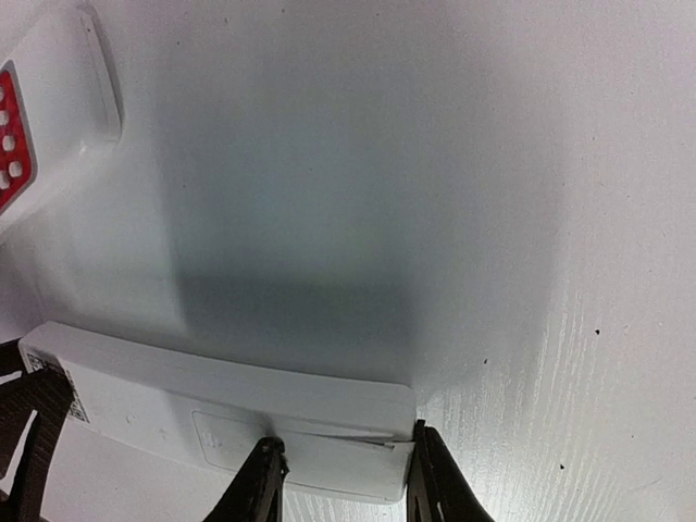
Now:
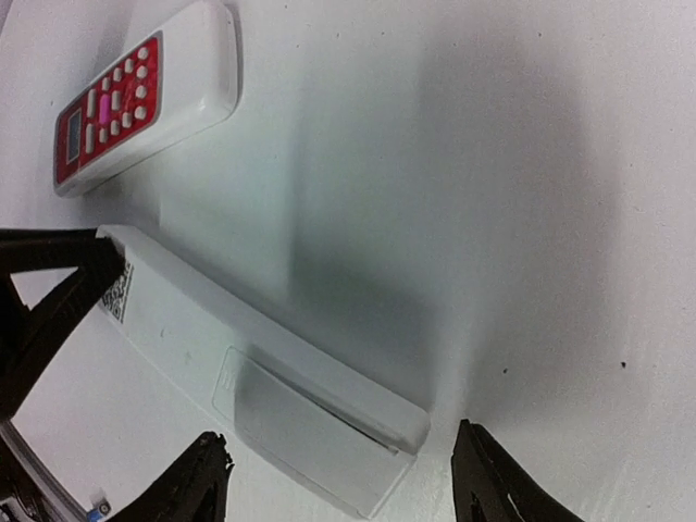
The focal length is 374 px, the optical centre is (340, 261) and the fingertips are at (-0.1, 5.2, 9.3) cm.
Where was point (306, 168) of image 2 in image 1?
[225, 194]
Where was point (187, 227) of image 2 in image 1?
[108, 300]
